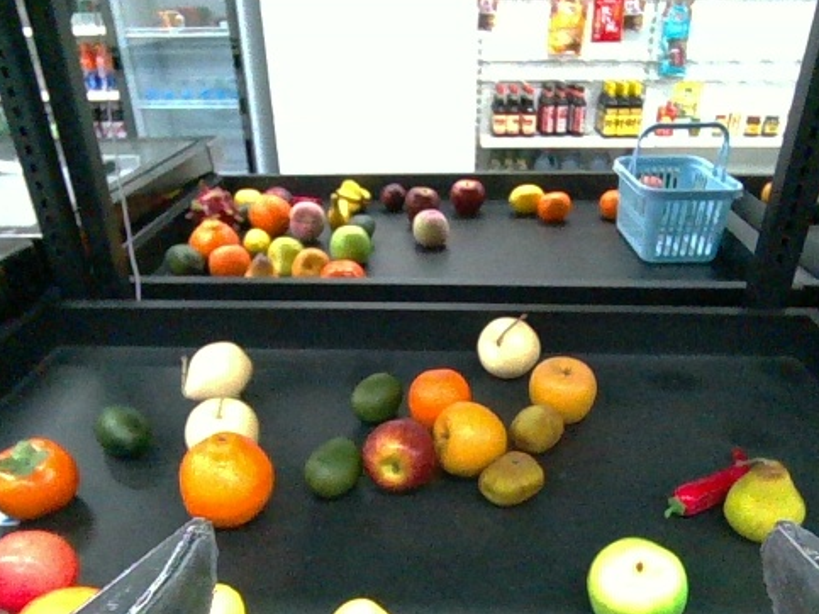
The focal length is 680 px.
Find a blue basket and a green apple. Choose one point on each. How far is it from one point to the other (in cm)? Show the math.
Blue basket: at (675, 206), depth ≈ 131.6 cm
Green apple: at (636, 587), depth ≈ 56.0 cm
Gap in the image plane ≈ 61.4 cm
Depth gap = 131.6 - 56.0 = 75.6 cm
Distance = √(gap in the image plane² + depth gap²) = √(61.4² + 75.6²) = 97.4 cm
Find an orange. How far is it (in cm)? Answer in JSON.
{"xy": [228, 475], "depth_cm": 66.9}
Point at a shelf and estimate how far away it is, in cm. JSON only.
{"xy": [446, 548], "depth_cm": 68.2}
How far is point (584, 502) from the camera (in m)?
0.74
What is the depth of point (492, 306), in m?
1.02
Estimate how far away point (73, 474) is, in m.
0.73
